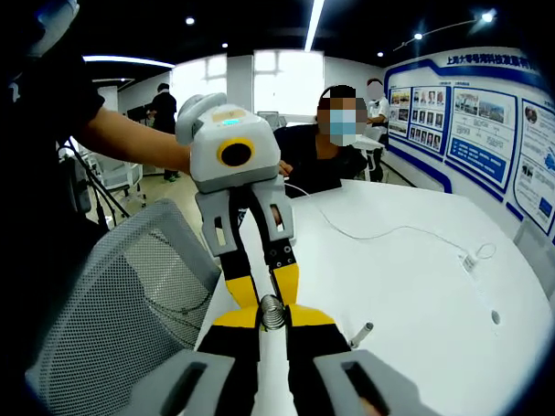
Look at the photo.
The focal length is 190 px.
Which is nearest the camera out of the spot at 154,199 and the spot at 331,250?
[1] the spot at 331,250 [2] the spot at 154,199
1
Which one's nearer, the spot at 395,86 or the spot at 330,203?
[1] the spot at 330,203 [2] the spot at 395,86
1
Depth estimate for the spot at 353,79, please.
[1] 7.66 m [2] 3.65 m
2
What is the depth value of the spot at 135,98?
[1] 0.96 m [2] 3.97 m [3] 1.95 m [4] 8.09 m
2
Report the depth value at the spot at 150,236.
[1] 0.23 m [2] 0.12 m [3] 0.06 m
1
